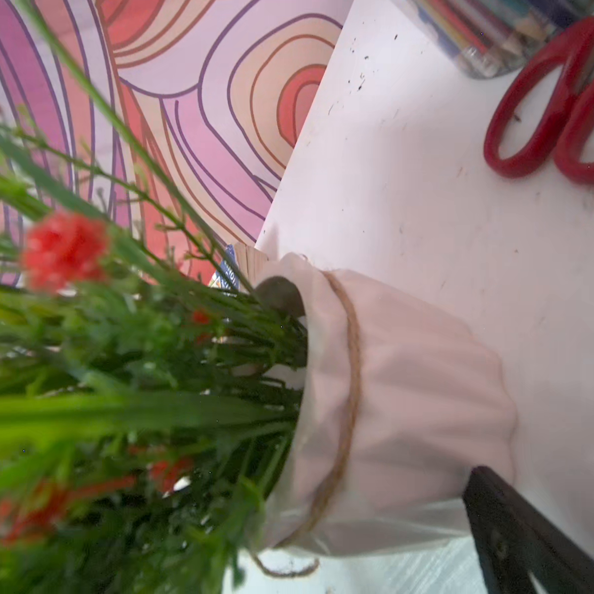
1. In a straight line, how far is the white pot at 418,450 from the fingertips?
About 3.1 cm.
